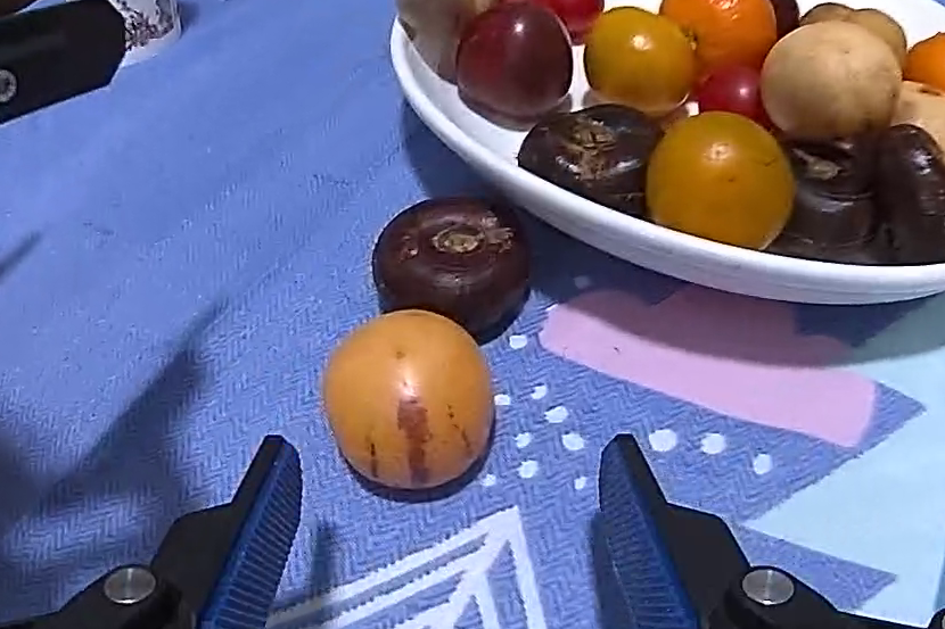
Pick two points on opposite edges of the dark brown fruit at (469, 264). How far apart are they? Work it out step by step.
Real size ≈ 4.1 cm
Edges: (379, 235), (530, 285)
Apparent size = sqrt((530 - 379)^2 + (285 - 235)^2) = 159 px
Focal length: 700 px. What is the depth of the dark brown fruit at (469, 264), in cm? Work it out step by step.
Depth = focal length * real size / apparent size = 700 * 4.1 / 159 = 18.1 cm
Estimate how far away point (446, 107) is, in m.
0.223
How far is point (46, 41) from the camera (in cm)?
10.1
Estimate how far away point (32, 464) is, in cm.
16.1
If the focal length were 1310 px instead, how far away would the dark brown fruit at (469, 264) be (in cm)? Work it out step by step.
Depth = focal length * real size / apparent size = 1310 * 4.1 / 159 = 33.8 cm
